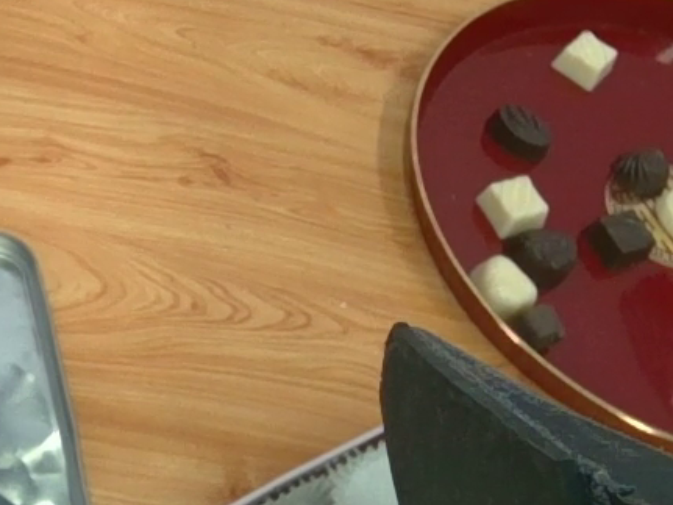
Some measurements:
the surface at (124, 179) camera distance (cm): 52
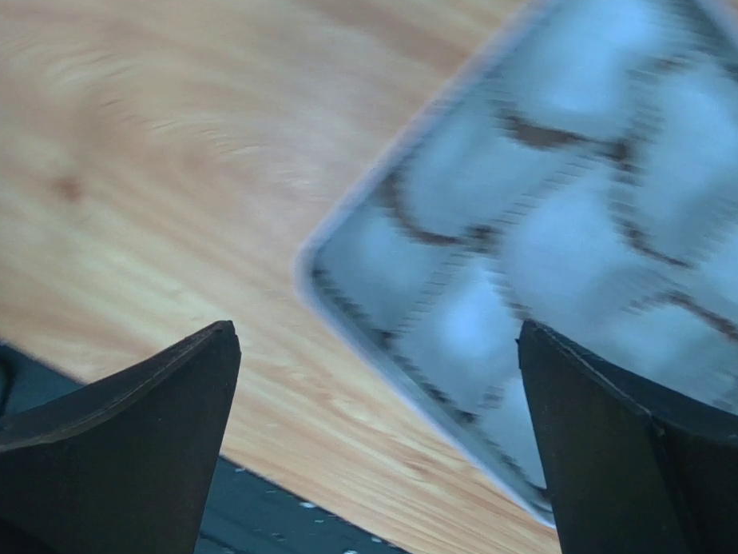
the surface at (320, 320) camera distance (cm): 29
